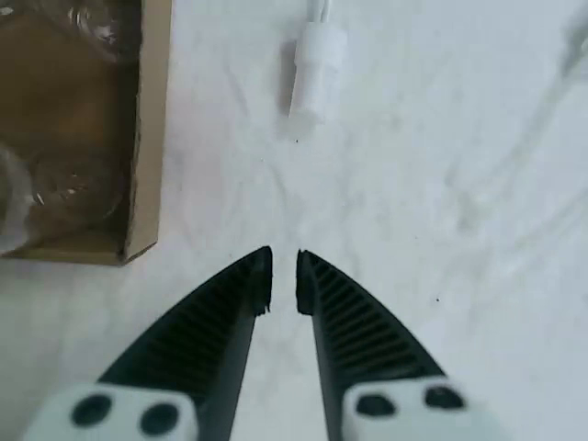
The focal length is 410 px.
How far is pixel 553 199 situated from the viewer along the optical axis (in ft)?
0.741

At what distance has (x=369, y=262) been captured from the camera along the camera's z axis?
0.717ft

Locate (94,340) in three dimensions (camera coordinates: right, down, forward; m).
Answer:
(-0.107, 0.062, 0.215)

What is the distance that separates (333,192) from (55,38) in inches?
6.38

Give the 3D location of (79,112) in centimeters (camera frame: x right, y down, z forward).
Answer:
(-11.3, -5.5, 21.3)

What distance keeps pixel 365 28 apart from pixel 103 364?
224 millimetres

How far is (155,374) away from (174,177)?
14.2 centimetres

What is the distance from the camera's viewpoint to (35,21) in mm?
210

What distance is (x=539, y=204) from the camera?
0.225m

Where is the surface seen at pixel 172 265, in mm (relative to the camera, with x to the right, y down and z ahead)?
(-66, 23, 214)

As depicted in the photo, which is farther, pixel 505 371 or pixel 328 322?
pixel 505 371

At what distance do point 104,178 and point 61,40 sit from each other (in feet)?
0.241

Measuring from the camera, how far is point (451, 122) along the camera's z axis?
0.222m

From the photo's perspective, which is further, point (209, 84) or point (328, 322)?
point (209, 84)

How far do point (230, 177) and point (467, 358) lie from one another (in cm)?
15.9

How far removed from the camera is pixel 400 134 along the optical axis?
0.219 metres

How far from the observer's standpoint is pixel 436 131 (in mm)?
221

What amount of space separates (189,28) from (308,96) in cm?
6.9

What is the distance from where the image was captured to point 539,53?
0.228 metres

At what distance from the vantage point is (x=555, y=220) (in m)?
0.226

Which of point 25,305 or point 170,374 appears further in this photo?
point 25,305
